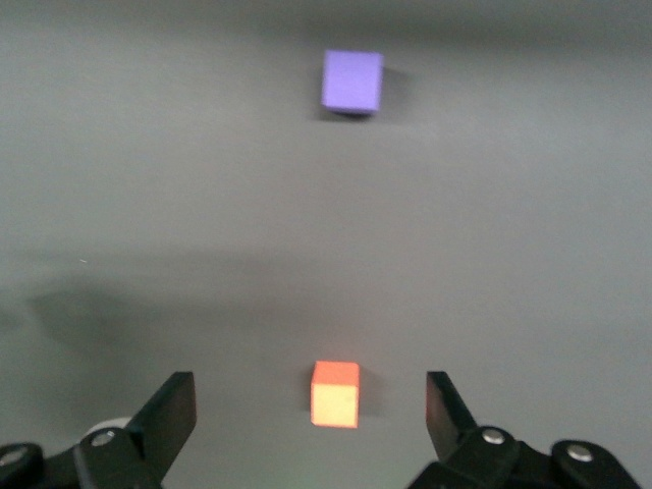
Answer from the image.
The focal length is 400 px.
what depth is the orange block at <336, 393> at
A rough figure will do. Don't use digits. fifty-three centimetres
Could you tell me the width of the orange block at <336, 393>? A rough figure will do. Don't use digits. seven centimetres
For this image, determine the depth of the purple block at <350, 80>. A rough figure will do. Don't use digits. forty-five centimetres
